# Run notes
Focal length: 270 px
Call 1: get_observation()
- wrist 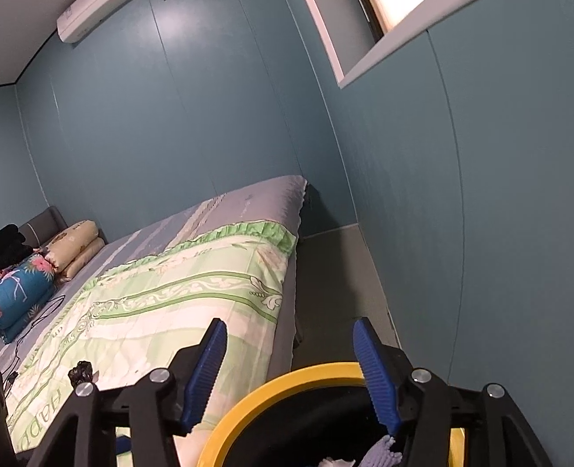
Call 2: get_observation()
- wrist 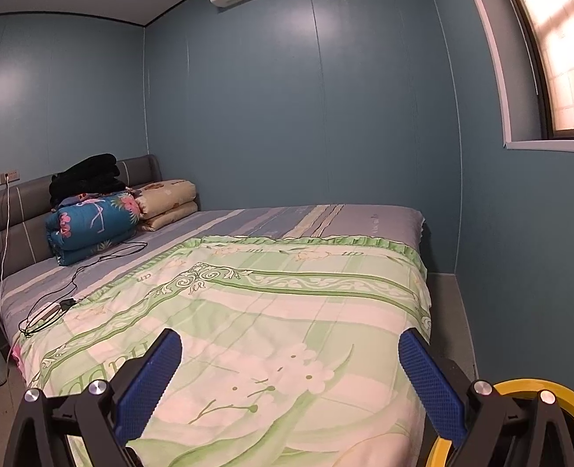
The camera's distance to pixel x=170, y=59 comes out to 2.035 meters.
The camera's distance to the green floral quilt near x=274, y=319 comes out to 0.534 meters.
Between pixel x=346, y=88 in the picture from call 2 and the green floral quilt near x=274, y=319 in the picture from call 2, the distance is 1.581 meters.
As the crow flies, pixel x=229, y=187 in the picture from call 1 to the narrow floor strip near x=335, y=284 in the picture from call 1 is 0.971 meters.
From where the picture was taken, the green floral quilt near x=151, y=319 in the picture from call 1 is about 0.556 meters away.
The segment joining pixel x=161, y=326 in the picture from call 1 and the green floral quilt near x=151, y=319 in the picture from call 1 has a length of 0.071 meters.
